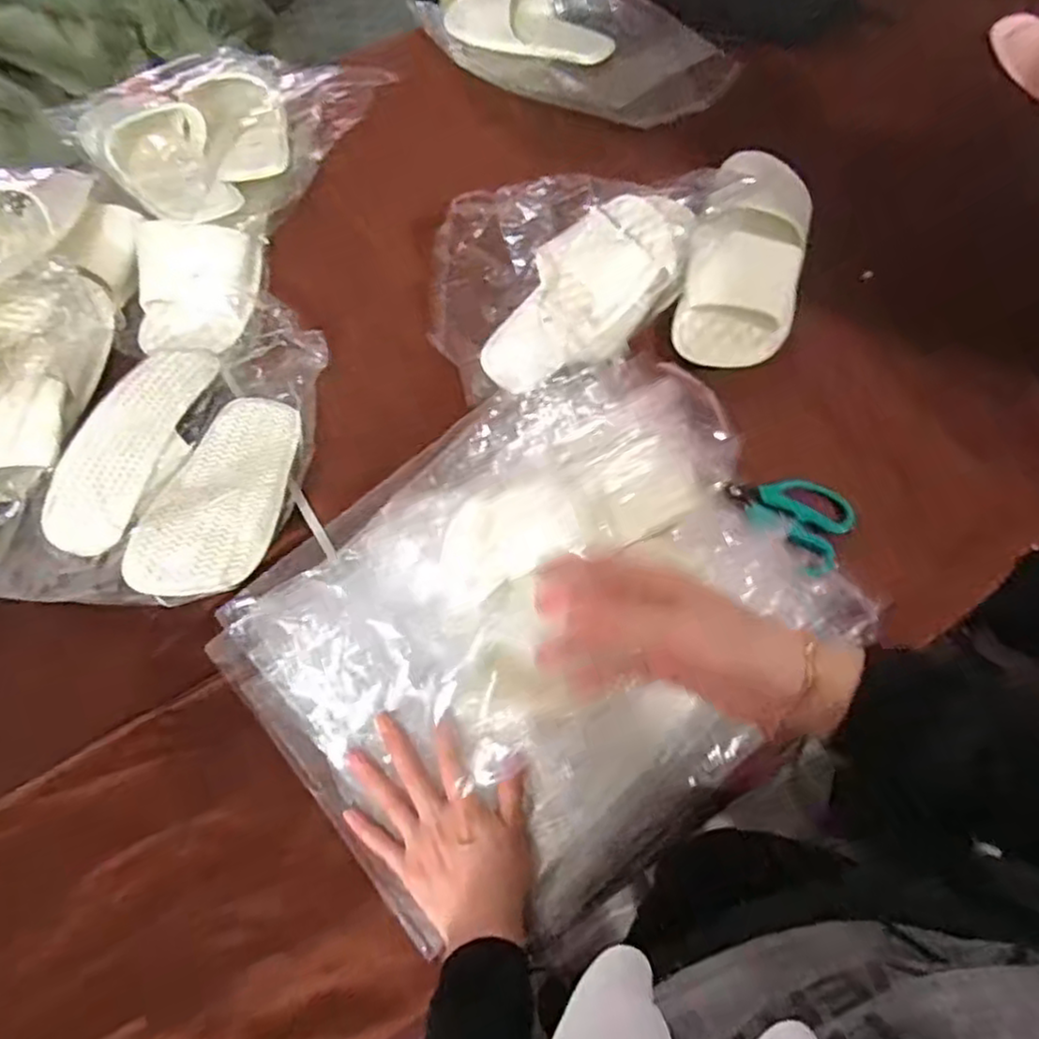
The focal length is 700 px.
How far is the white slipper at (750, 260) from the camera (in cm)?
72.0
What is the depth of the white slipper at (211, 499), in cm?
60.9
